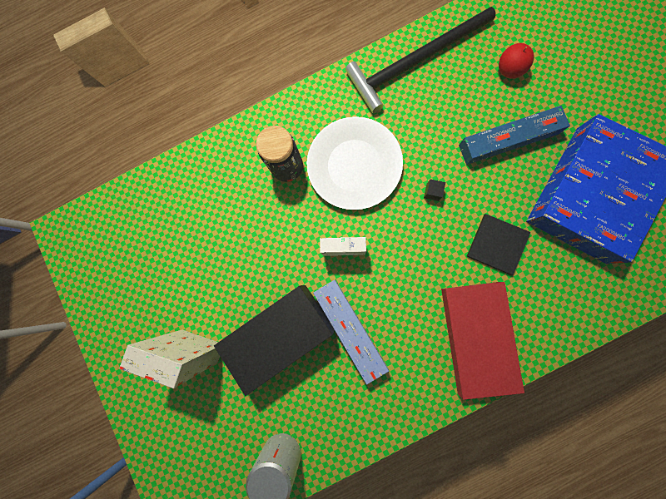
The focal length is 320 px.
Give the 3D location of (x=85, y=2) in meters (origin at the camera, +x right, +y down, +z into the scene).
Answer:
(-1.119, -1.115, 1.467)

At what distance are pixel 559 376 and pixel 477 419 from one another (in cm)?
34.0

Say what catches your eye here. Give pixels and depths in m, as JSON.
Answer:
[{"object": "box", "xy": [170, 358], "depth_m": 0.502}, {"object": "jar", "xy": [280, 153], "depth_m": 0.562}]

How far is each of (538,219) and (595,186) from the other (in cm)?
10.8

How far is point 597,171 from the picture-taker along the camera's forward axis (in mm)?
587

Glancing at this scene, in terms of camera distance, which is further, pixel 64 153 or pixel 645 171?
pixel 64 153

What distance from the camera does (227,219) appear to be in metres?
0.680

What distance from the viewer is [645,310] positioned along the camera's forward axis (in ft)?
2.014

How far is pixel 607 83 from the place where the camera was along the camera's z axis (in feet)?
2.168

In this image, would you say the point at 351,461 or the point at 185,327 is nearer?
the point at 351,461

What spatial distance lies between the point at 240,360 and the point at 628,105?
2.970ft

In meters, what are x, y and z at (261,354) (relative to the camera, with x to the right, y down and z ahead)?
(-0.125, 0.184, 0.568)

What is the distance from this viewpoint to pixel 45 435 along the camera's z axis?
128.4 cm

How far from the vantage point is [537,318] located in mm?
624

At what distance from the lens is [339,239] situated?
58.8 cm

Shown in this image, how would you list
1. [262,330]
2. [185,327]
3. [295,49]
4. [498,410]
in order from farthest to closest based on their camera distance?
1. [295,49]
2. [498,410]
3. [185,327]
4. [262,330]

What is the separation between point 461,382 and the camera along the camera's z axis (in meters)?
0.590

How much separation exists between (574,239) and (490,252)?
147 mm
